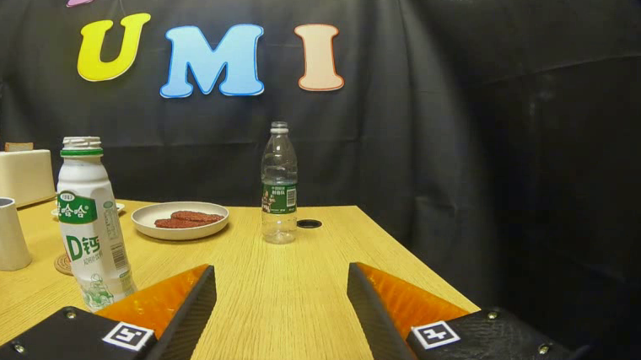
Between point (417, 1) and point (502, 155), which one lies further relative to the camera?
point (417, 1)

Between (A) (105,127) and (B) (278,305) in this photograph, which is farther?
(A) (105,127)

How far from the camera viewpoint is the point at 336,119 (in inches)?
35.87

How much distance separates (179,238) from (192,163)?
0.491 m

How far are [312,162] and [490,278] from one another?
700 mm

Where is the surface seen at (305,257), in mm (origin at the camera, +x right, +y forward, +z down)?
(-19, 396, 132)

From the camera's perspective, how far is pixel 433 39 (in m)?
0.757

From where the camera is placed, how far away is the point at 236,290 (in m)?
0.285

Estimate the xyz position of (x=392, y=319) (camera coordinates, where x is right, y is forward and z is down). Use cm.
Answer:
(3.0, 9.4, 6.3)

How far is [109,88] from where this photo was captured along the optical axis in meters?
0.723

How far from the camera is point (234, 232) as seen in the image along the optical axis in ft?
1.597

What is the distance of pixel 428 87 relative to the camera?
793mm

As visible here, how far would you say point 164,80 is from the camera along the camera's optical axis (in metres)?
0.761

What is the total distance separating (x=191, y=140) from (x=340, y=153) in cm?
49.4

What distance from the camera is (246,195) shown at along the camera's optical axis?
0.875m

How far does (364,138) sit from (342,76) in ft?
0.859

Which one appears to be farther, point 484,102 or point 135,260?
point 484,102

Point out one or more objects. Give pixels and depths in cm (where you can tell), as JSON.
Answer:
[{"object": "clear water bottle", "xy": [279, 183]}, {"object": "round brown coaster", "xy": [64, 264], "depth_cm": 23.0}, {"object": "white toaster", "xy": [19, 176]}, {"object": "wooden table", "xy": [279, 343], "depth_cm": 19.8}, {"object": "white juice bottle", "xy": [91, 225], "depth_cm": 15.4}, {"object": "small black cap", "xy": [309, 223], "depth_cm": 56.1}]
